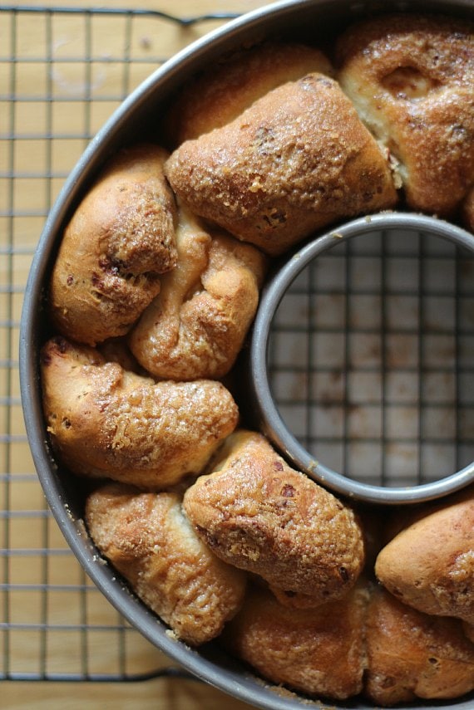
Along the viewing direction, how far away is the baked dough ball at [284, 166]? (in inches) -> Approx. 15.9 inches
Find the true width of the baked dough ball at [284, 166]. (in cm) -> Approx. 6.9 centimetres
